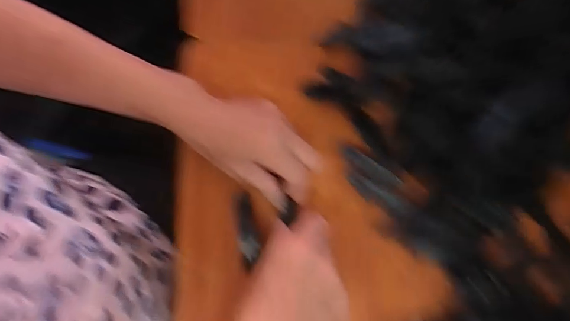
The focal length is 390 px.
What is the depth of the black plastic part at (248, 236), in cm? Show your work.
Endpoints: (239, 193), (254, 266)
Physical span ≈ 7.1 cm
Span in the image = √((254 - 239)² + (266 - 193)²) = 75 px
Distance from the camera = focal length × physical span / span in the image = 390 × 7.1 / 75 = 36.9 cm
